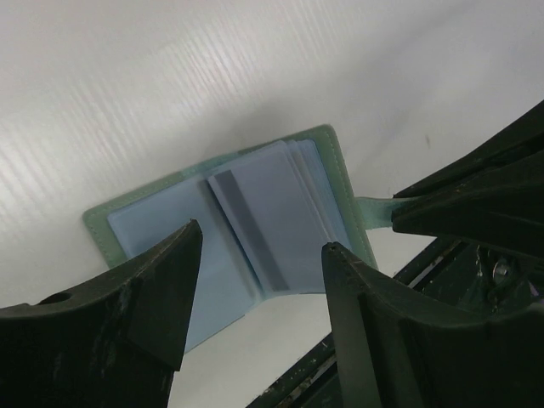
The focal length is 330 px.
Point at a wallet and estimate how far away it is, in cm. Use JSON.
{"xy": [269, 203], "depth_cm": 18.7}
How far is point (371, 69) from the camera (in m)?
0.254
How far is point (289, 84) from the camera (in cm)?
22.4
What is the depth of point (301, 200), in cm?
17.7
